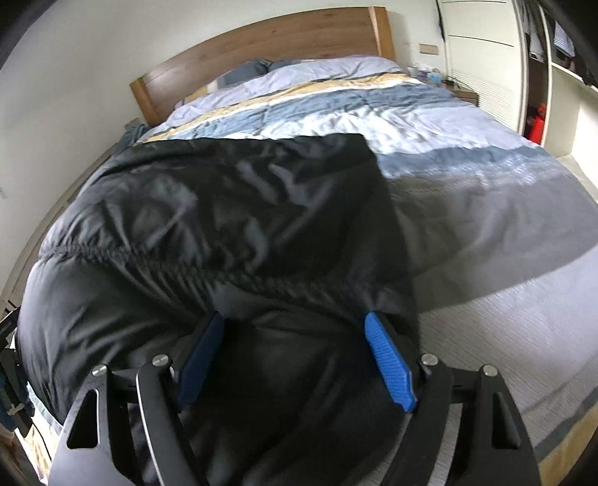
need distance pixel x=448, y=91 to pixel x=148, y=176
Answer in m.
0.959 m

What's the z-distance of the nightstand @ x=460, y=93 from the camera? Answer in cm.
97.4 cm

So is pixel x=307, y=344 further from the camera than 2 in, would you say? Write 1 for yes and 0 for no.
1

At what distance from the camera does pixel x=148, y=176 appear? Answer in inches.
6.7 in

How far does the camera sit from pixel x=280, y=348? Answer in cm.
10.5 cm

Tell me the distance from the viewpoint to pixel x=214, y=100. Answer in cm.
106.1 cm

